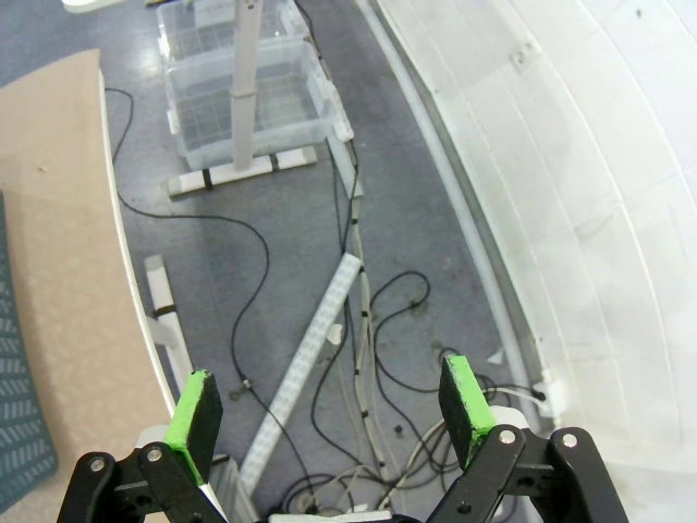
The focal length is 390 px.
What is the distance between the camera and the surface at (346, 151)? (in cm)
Around 131.2cm.
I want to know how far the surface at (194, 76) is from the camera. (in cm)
Around 117.4cm.
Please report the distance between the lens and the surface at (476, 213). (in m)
Around 1.366m.
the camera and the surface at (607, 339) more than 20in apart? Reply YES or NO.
YES.
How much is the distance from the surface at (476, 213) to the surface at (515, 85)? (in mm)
Around 492mm.
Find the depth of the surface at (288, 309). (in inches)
Around 46.4in.
